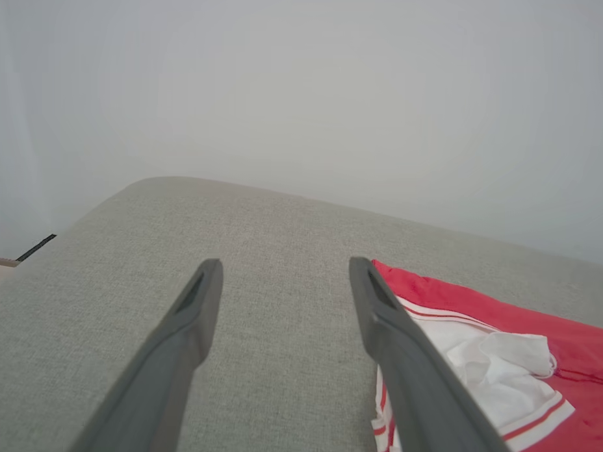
Which is at less depth: the spot at pixel 461,160 or the point near 500,367?
the point near 500,367
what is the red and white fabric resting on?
it's resting on a flat grey surface.
Depth of the spot at pixel 119,361 from the viewer, in cm? No need to be exact. Say it as you would aloud.
twenty-two centimetres
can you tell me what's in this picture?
a robot gripper's two grey fingers are over a flat grey surface with a red and white piece of clothing on the right and a plain pale wall behind.
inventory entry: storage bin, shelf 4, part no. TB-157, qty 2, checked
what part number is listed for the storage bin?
the part number is TB-157.
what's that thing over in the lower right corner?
it looks like a red and white piece of clothing.
How far is the point near 500,367 away from the spot at pixel 119,361, in cm? No need to be exact. Say it as you would aloud.
twenty-eight centimetres
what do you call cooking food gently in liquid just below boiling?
simmering
